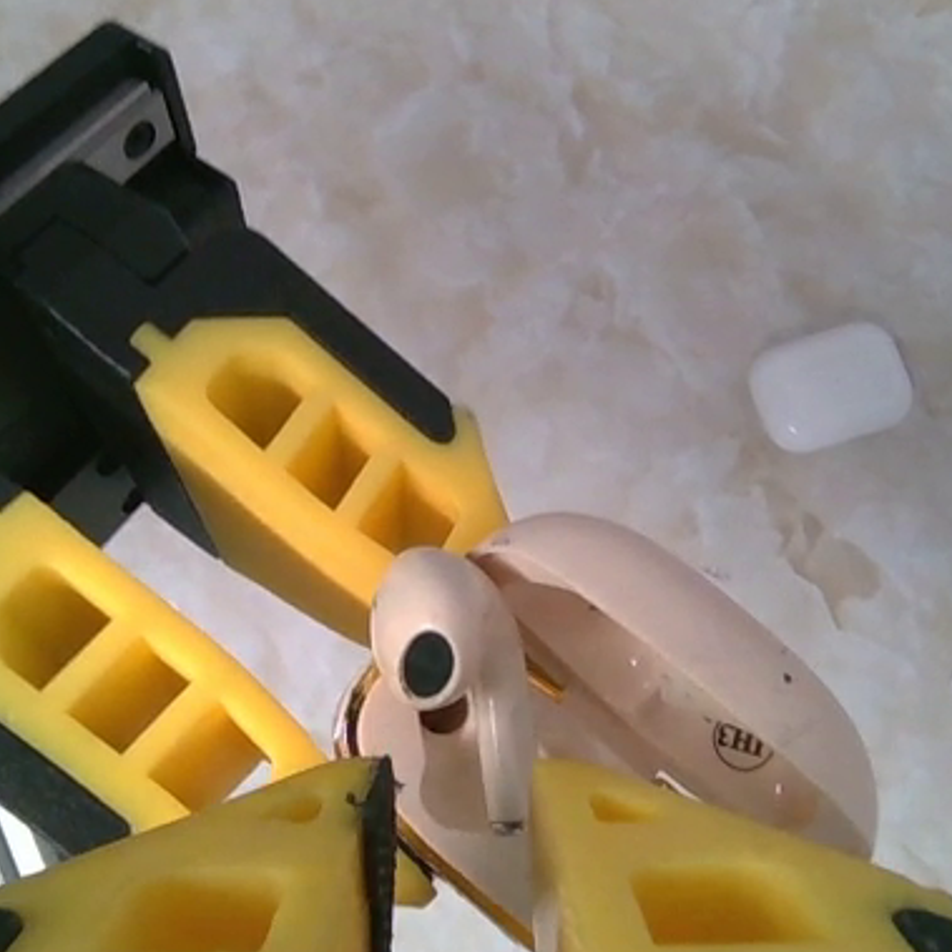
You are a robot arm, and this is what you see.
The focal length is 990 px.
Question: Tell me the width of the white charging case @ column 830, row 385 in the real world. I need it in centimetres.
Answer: 5.9 centimetres

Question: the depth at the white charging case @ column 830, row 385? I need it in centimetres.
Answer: 38.6 centimetres

